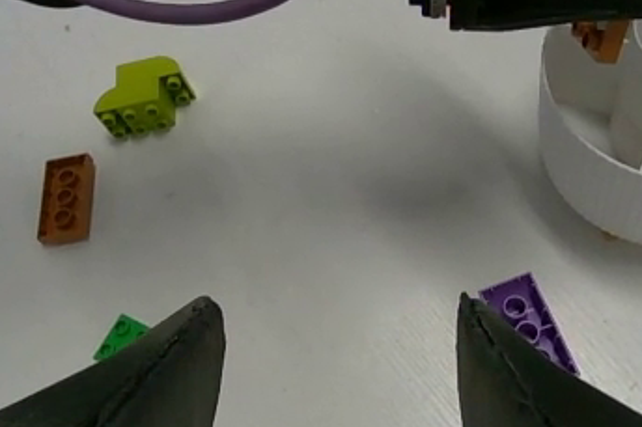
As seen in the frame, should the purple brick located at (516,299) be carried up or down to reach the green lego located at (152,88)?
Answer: up
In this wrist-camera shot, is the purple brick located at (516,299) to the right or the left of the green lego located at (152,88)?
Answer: right
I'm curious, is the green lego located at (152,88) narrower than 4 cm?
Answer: no
